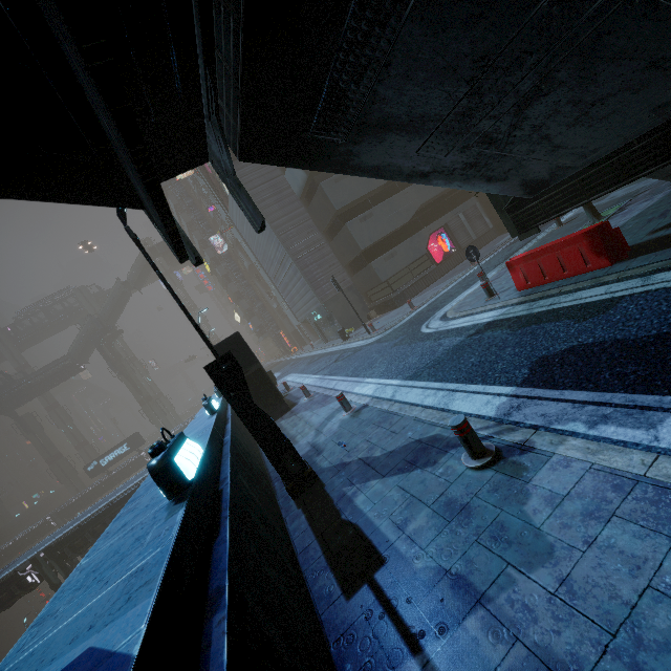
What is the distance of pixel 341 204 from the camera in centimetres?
2173

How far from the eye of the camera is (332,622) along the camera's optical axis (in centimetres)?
343

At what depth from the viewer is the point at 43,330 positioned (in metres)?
65.8

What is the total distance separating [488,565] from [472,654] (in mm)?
703

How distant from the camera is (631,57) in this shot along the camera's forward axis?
12.2 feet

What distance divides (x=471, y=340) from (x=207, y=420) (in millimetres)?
6903

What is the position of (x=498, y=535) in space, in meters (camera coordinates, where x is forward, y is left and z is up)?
(3.21, -1.56, -1.91)

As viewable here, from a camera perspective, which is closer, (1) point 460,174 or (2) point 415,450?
(2) point 415,450

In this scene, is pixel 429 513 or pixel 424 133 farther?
pixel 424 133

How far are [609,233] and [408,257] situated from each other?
1598 centimetres

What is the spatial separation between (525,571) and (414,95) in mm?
5105

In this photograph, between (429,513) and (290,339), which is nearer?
(429,513)

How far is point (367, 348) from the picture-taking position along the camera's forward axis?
16.0 m

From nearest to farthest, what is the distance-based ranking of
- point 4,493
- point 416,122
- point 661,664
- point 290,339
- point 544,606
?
point 661,664 → point 544,606 → point 416,122 → point 290,339 → point 4,493

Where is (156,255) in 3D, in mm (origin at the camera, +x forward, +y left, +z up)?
(59719, 31819, 14277)

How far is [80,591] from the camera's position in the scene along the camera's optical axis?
2.35 meters

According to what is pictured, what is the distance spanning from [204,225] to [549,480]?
156ft

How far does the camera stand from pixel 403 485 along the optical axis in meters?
4.78

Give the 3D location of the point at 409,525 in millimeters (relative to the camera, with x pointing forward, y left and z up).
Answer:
(4008, -883, -2273)

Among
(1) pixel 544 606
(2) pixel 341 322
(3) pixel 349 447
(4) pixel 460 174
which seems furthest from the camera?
(2) pixel 341 322

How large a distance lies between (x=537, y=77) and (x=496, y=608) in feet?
17.9

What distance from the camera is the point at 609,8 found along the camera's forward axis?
3191 mm

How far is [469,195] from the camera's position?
26594 millimetres
